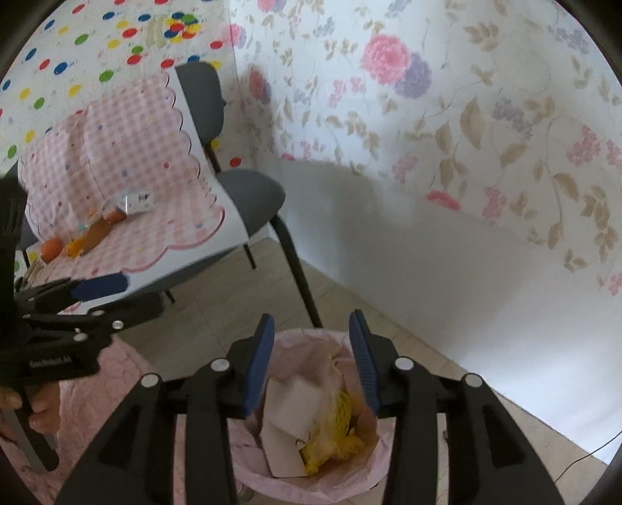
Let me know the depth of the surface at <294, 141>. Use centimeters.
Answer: 63.5 centimeters
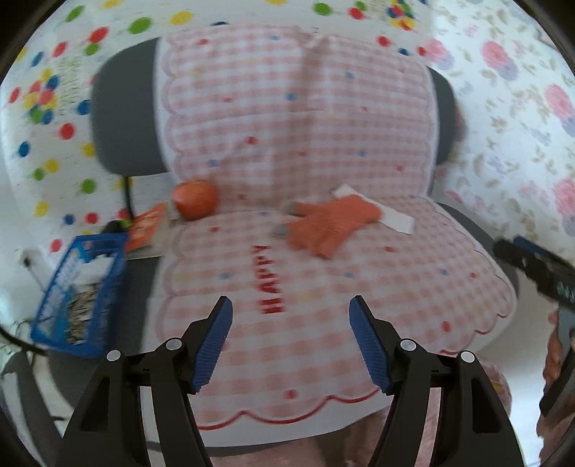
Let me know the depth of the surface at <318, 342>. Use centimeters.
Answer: 19.7 centimeters
